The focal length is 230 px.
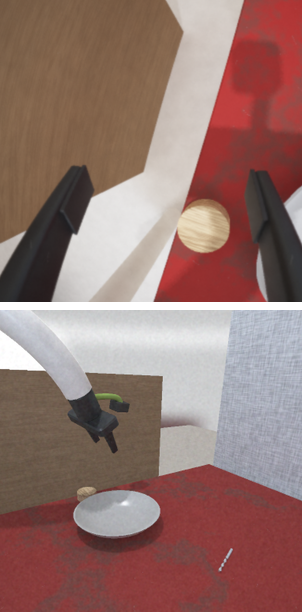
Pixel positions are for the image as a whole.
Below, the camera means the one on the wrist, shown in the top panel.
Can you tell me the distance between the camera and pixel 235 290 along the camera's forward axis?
8.68 inches

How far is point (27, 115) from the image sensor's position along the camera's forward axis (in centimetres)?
40.9

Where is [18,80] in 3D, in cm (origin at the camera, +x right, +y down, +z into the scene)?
(-24.1, -12.1, 36.0)

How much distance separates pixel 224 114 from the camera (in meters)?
0.208

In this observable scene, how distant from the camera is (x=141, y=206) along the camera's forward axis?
4.046 feet

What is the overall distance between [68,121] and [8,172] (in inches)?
7.68

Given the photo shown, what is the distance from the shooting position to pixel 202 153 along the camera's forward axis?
0.719 feet

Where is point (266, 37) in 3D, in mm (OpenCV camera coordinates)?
(108, -111, 186)

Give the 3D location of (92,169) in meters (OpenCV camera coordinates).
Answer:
(-0.184, 0.059, 0.713)

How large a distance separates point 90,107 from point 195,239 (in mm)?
486

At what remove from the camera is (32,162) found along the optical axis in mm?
461

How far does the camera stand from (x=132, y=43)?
0.679m

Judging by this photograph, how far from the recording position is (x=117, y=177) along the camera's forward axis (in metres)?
0.919

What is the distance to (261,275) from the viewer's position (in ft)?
0.588
